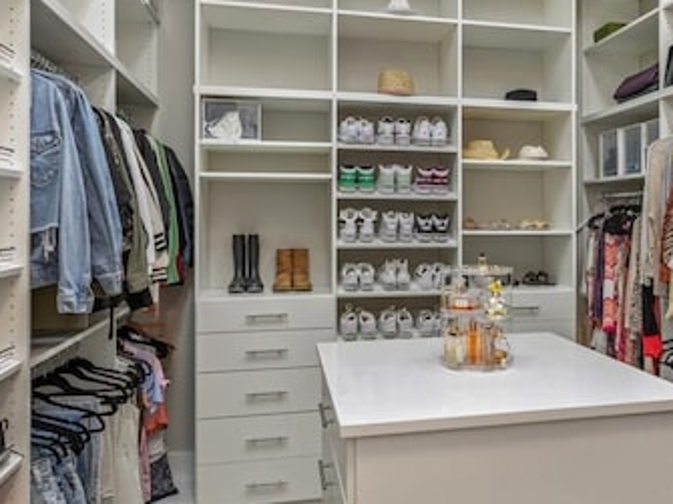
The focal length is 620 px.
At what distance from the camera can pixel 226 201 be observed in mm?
3408

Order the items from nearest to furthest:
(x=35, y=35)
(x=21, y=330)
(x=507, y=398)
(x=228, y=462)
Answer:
1. (x=507, y=398)
2. (x=21, y=330)
3. (x=35, y=35)
4. (x=228, y=462)

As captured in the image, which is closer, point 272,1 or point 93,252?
point 93,252

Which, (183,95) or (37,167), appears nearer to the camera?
(37,167)

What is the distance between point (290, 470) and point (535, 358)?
1558mm

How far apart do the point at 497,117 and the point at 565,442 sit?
8.05 ft

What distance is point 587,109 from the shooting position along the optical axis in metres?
3.51

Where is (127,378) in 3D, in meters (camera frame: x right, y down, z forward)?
(-0.74, 0.46, 2.44)

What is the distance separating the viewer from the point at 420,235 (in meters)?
3.13

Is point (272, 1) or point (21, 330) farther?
point (272, 1)

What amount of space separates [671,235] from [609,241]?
0.55 meters

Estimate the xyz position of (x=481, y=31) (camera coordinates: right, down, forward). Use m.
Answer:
(0.77, -1.18, 3.19)

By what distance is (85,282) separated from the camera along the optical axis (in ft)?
5.88

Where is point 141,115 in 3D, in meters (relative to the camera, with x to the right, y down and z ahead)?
(-0.97, -0.70, 3.32)

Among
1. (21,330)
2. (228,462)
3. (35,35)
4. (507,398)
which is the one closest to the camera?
(507,398)

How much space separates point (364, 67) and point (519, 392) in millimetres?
2445

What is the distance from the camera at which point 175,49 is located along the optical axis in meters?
3.41

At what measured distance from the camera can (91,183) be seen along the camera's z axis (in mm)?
1902

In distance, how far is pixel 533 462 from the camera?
4.40 ft

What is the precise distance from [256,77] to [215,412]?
5.68 feet

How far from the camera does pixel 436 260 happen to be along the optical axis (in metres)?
3.40

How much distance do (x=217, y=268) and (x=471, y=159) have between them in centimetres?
145

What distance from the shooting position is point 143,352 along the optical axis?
112 inches
